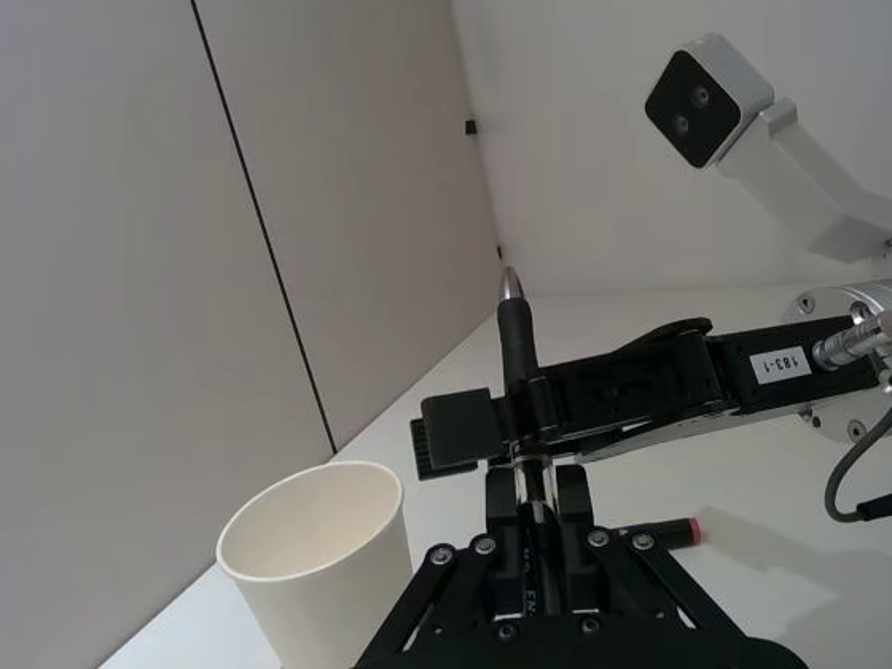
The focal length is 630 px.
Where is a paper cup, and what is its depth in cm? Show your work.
Pixel: (338, 596)
Edge pixels: (254, 612), (401, 519)
Apparent size = √((401 - 254)² + (612 - 519)²) = 174 px
Physical size ≈ 7.4 cm
Distance from the camera = focal length · physical size / apparent size = 630 · 7.4 / 174 = 26.8 cm
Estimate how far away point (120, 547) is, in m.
0.401
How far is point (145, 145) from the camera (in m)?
0.431
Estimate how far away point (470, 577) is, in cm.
14.8
